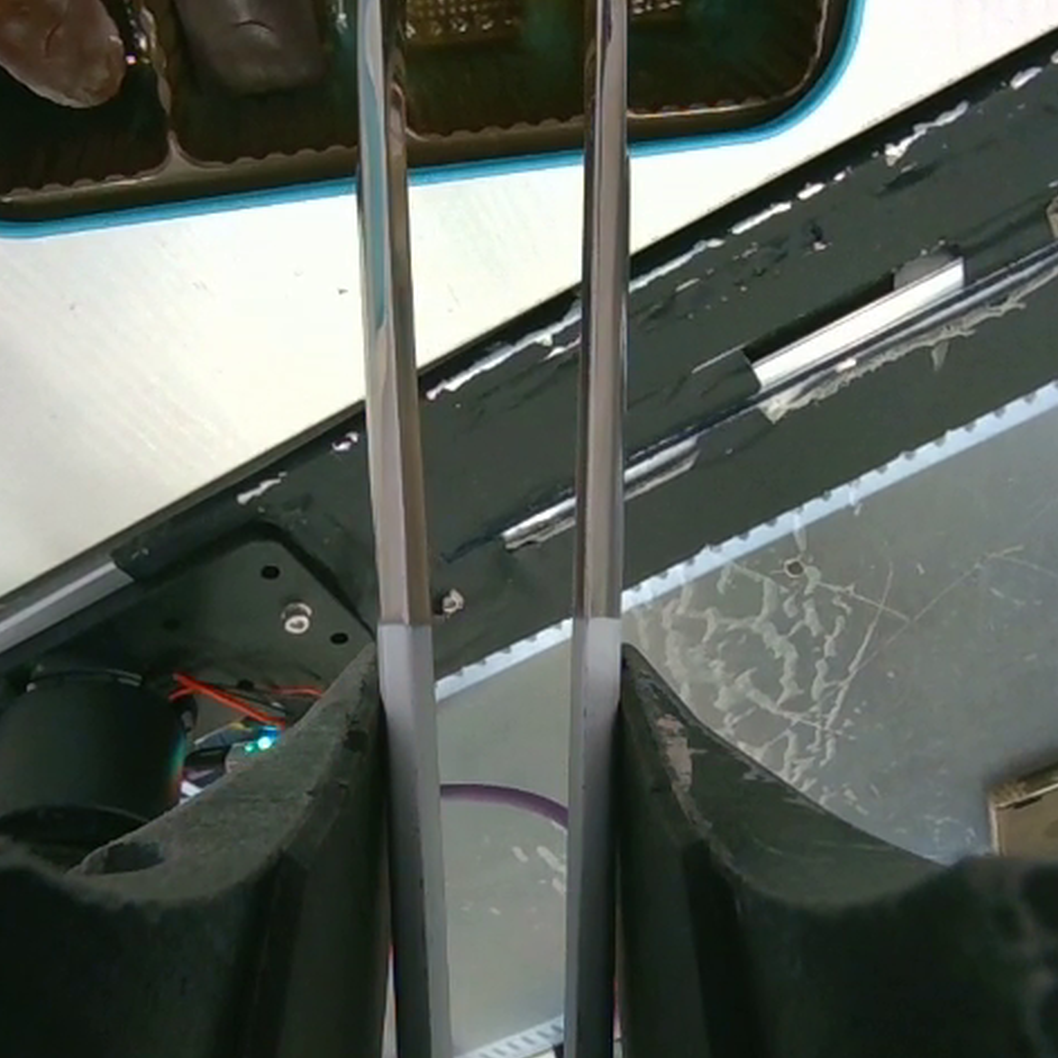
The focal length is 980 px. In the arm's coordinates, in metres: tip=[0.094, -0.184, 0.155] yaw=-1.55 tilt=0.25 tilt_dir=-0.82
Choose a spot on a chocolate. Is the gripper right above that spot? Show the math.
Chocolate: at (48, 37)
Where the gripper would land: (402, 246)
Gap right in the picture ≈ -0.066 m
Gap up in the picture ≈ 0.063 m
Picture right, in the arm's axes = (cos(yaw), sin(yaw)) = (cos(-1.55), sin(-1.55)) = (0.021, -1.000)
Picture up, in the arm's axes = (-sin(yaw), cos(yaw)) = (1.000, 0.021)
Move = gap right * picture right + gap up * picture up = -0.066 * (0.021, -1.000) + 0.063 * (1.000, 0.021) = (0.062, 0.067) m
Goal = tip + move = (0.094, -0.184) + (0.062, 0.067) = (0.156, -0.117) m
Distance to move = sqrt(0.062^2 + 0.067^2) = 0.091 m
Lined up (within 0.02 m)? 0.091 >= 0.02, so no
